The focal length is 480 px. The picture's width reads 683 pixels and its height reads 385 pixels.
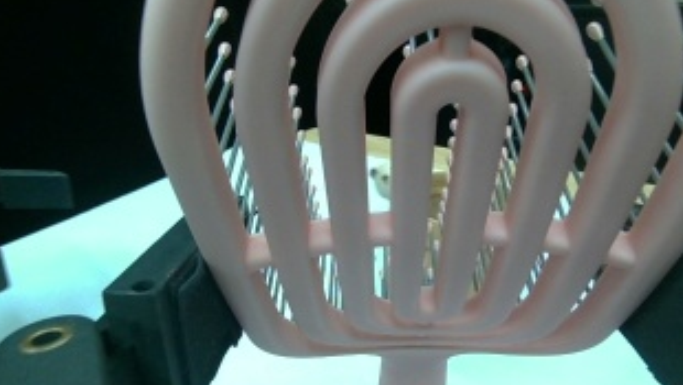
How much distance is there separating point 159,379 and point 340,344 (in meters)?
0.04

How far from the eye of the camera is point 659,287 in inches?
3.05

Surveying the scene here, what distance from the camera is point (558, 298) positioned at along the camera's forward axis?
7.8 cm

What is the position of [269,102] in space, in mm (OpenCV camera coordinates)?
(-9, -12, 63)

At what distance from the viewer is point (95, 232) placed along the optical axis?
1.556ft

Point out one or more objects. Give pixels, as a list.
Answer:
- hairbrush (461,150)

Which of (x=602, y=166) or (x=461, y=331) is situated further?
(x=461, y=331)

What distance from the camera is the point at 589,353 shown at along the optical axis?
10.08 inches

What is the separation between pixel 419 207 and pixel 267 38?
0.102 ft

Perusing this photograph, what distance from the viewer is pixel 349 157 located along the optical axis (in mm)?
66

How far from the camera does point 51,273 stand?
0.42 meters

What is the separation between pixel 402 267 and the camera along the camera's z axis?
78mm

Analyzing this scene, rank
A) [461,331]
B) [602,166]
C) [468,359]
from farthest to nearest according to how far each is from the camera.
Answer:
[468,359] → [461,331] → [602,166]

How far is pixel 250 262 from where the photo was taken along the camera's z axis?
0.266 feet

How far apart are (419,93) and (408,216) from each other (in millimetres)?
19

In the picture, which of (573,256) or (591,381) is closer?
(573,256)

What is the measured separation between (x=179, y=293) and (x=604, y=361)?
25.6 cm

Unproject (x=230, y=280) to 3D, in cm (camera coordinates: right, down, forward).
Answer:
(-1.9, 1.5, 8.3)
